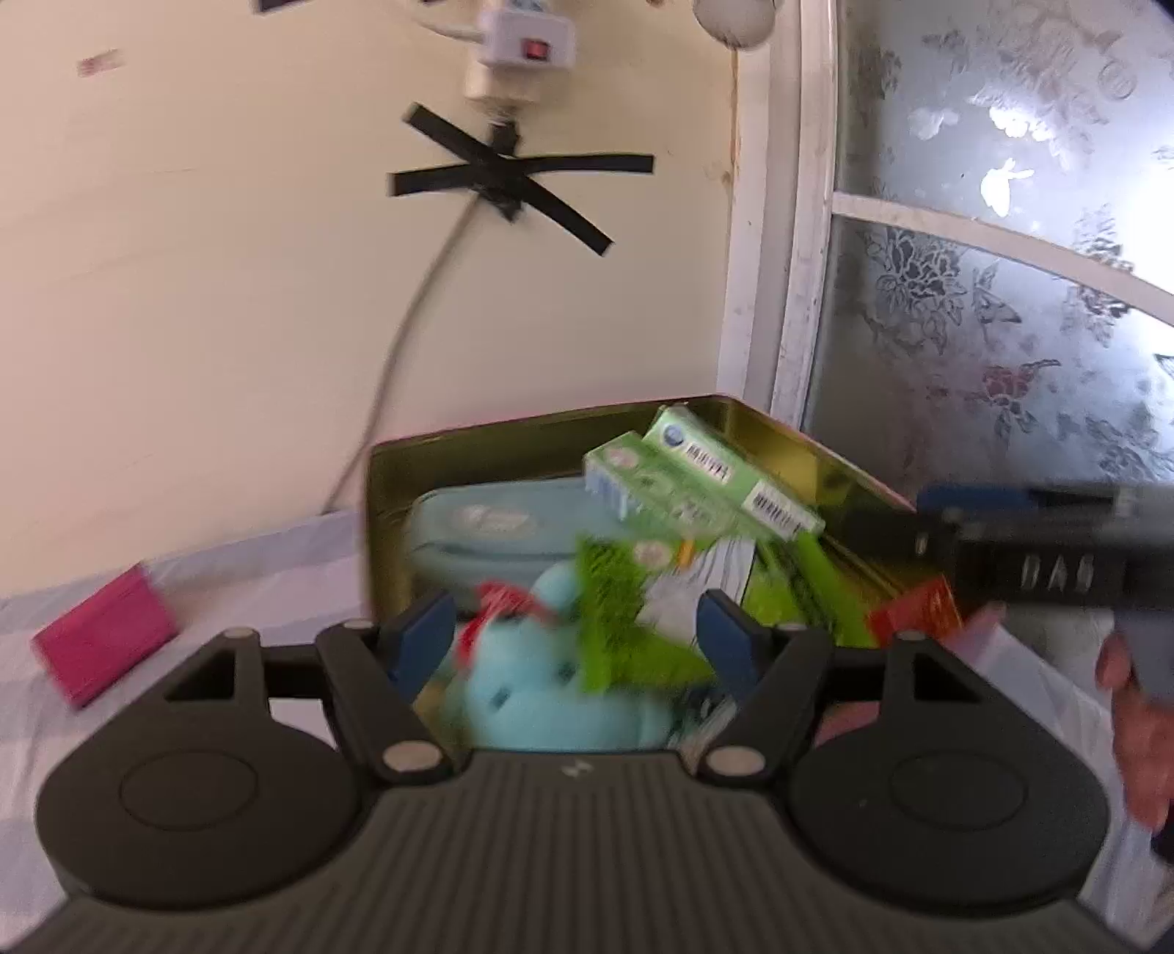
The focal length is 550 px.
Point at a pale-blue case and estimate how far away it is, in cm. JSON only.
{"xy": [485, 544], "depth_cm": 32.3}
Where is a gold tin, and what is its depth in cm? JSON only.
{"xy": [514, 441], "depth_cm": 41.1}
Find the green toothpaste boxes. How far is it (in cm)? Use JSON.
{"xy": [705, 478], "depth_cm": 32.9}
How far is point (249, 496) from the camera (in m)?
0.38
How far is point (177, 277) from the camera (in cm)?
28.6
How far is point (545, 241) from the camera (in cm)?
42.1
